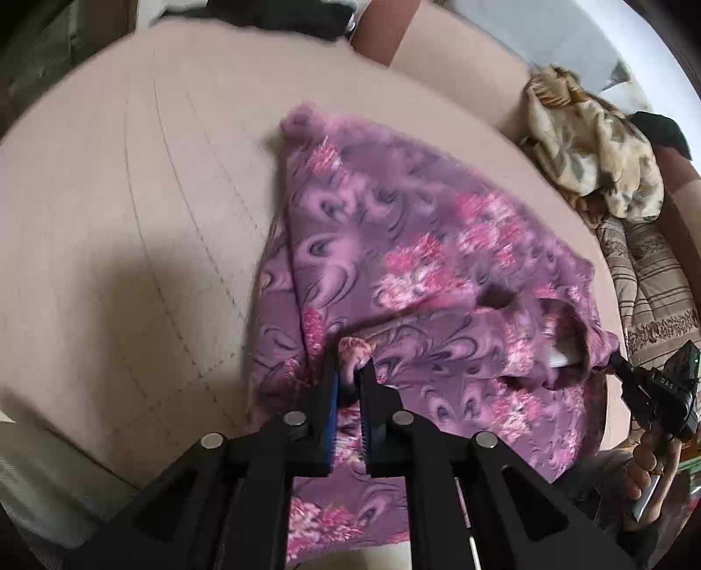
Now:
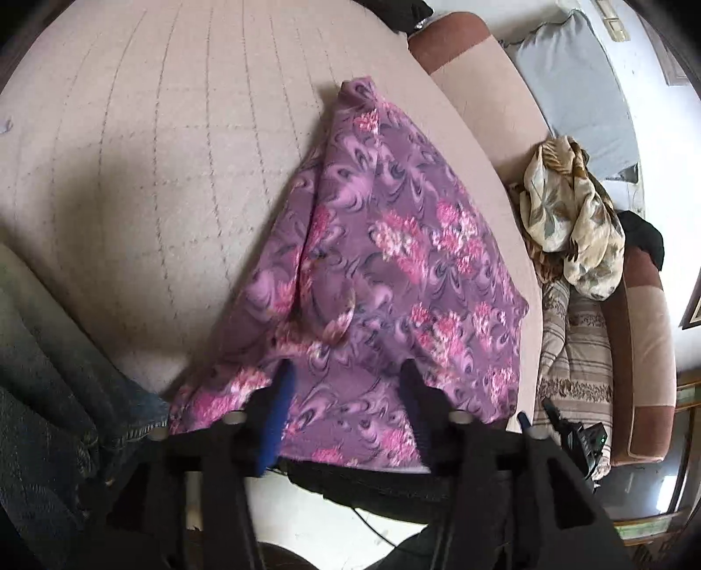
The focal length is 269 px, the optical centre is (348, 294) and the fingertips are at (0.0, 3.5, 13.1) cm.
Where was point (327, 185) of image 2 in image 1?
[304, 276]
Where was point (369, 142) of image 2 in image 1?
[335, 182]
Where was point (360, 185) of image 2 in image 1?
[344, 249]
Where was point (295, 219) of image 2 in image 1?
[271, 335]
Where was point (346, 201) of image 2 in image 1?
[333, 286]
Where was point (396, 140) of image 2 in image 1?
[370, 158]
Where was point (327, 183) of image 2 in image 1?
[302, 273]
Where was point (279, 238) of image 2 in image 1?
[260, 365]
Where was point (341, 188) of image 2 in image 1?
[322, 272]
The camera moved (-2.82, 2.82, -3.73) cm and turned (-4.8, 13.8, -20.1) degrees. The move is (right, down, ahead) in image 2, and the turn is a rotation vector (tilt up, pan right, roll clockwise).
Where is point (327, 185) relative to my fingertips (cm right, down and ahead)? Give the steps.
Same point in image 1: (304, 276)
Lens distortion: small
With the camera's turn undone = (304, 276) rotated by (4.8, -13.8, 20.1) degrees = (248, 224)
Disparity in x = 248 - 327 = -79 px
Pixels from centre = 248 - 348 = -100 px
Depth = (focal length * move right - pixels from centre * move ahead) / disparity = (269 * (-2.82) - (-100) * (-3.73)) / (-79) = (-758.58 - 373) / (-79) = -1131.58 / (-79) = 14.3 cm
Right of the camera ~ -1.2 cm
Down from the camera ~ -6.1 cm
Offset = (right, down, depth) - fingertips = (-1.2, -6.1, 14.3) - (0.0, 3.5, 13.1) = (-1.2, -9.6, 1.2) cm
Between the fingers? no
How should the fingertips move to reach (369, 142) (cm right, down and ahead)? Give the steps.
Same point in image 1: (335, 182)
Lens distortion: large, but it mostly cancels out here
With the camera's turn undone = (335, 182) rotated by (4.8, -13.8, 20.1) degrees = (314, 143)
Disparity in x = 314 - 369 = -55 px
Pixels from centre = 314 - 348 = -34 px
Depth = (focal length * move right - pixels from centre * move ahead) / disparity = (269 * (-2.82) - (-34) * (-3.73)) / (-55) = (-758.58 - 126.82) / (-55) = -885.4 / (-55) = 16.1 cm
Right of the camera ~ 1.4 cm
Down from the camera ~ -10.2 cm
Offset = (right, down, depth) - fingertips = (1.4, -10.2, 16.1) - (0.0, 3.5, 13.1) = (1.4, -13.7, 3.0) cm
Between the fingers? no
